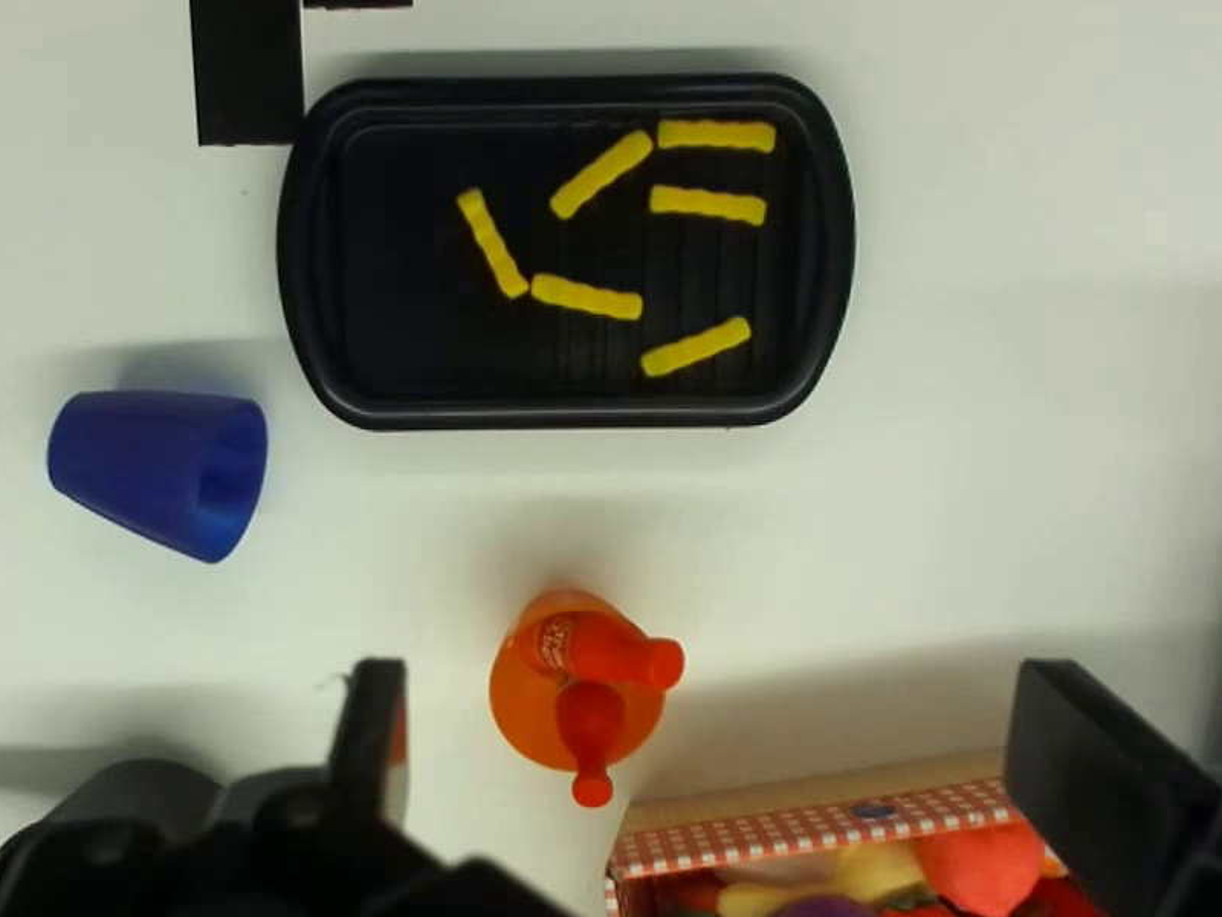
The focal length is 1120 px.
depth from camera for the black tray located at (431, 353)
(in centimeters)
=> I'd say 53 cm.
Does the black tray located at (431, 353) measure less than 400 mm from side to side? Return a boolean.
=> True
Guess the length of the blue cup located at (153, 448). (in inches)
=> Roughly 4 in at its longest.
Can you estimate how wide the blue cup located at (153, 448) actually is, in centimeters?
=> About 6 cm, judging by the image.
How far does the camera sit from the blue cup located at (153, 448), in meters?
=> About 0.49 m from the camera.
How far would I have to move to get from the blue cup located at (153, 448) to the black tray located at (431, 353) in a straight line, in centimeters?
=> I'd say 14 cm.
